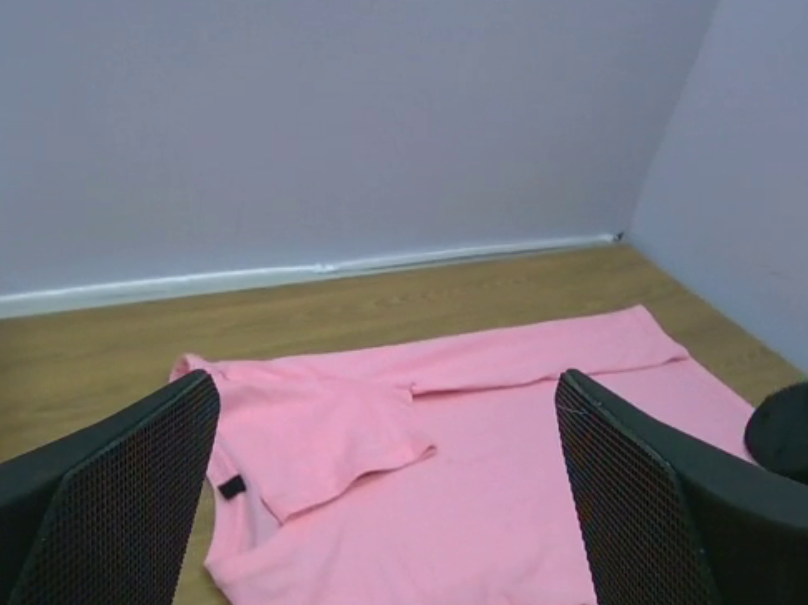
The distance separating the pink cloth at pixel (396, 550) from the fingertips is 403 millimetres.
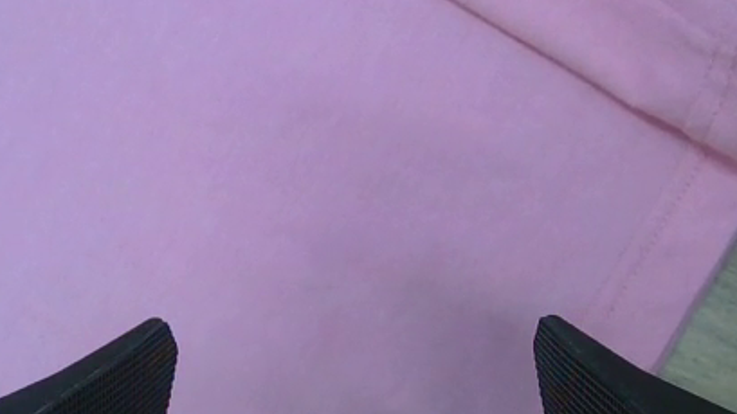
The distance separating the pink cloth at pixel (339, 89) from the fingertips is 108 millimetres.
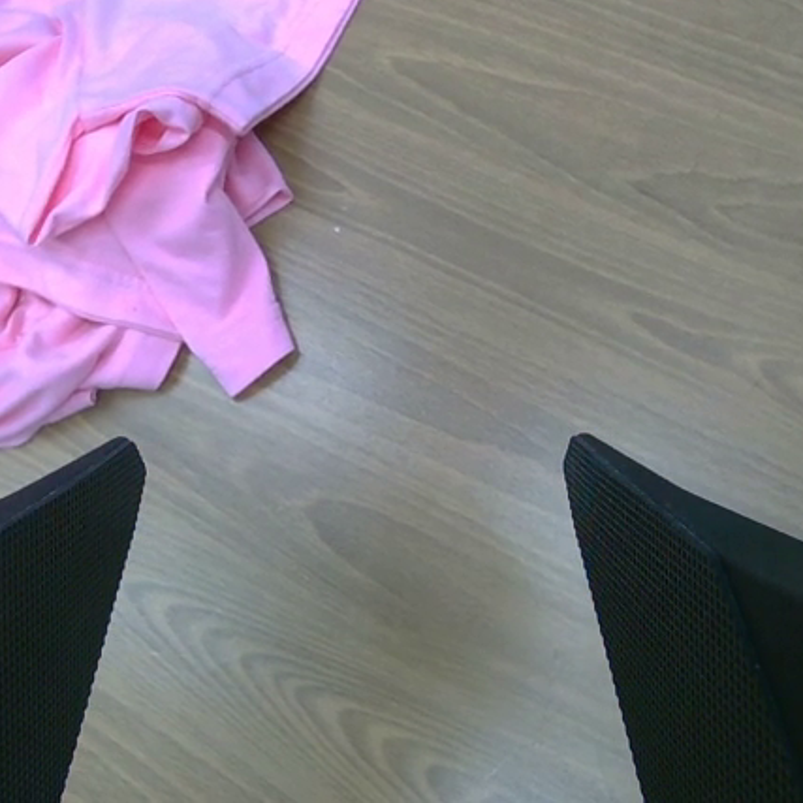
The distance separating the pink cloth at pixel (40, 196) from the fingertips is 223 millimetres.
